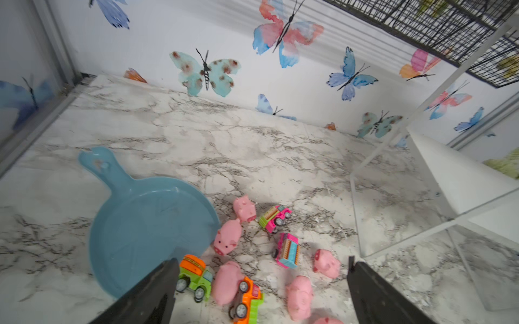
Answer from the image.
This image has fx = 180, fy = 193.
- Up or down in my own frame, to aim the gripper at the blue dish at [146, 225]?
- Down
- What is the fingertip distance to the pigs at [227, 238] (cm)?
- 16.7 cm
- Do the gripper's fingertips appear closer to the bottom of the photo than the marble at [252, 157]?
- Yes
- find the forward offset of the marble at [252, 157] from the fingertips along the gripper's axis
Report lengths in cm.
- 29.6 cm
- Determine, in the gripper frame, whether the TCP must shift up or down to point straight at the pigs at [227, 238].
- Down
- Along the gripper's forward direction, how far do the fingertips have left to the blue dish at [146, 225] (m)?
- 0.121 m
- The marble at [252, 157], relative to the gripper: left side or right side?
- Left
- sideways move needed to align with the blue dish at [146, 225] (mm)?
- 156 mm left
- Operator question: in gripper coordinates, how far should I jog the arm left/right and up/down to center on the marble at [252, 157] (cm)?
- 2.1 cm left; 7.5 cm down
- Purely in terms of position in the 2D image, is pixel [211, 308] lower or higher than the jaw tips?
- Lower
